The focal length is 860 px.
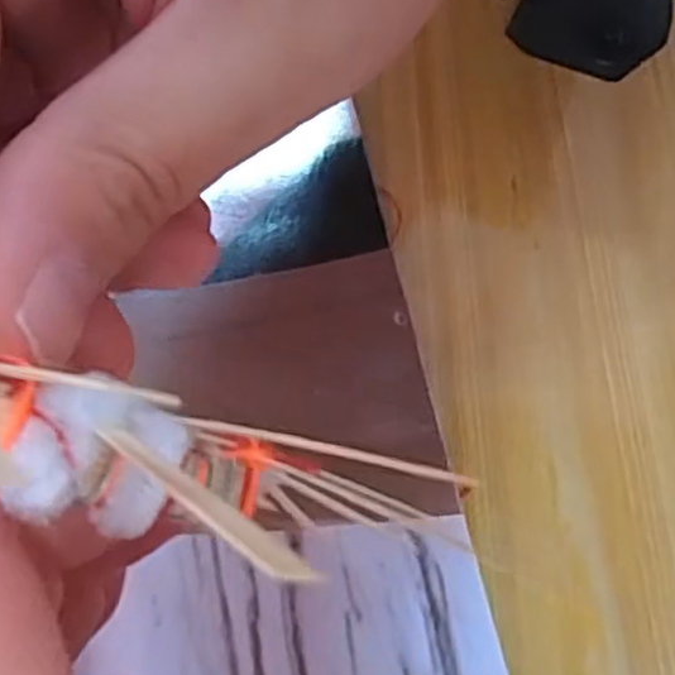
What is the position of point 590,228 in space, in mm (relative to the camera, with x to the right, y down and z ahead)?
(73, -33, 261)

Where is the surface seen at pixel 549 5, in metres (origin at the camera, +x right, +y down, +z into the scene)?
(0.051, -0.080, 0.204)

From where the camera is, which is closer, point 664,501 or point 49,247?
point 49,247

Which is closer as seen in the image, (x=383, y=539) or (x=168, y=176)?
(x=168, y=176)

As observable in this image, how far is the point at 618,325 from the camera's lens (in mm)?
254

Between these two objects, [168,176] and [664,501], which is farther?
[664,501]

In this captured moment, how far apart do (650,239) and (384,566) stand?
12.1cm

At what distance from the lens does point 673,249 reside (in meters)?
0.26

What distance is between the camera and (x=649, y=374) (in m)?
0.25

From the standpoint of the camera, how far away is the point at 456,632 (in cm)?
22.5

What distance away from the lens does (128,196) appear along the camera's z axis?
99 millimetres

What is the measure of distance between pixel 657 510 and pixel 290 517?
96mm

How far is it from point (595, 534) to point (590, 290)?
6.6 cm

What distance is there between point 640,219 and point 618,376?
4.8 cm

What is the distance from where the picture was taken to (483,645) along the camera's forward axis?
225mm

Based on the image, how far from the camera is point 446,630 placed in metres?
0.23

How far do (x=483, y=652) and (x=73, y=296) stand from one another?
0.16m

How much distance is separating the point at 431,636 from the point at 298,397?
65 millimetres

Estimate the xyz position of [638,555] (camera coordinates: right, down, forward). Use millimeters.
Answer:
(75, 54, 242)

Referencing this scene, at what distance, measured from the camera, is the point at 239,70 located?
0.10 metres

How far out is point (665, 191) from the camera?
0.26 meters
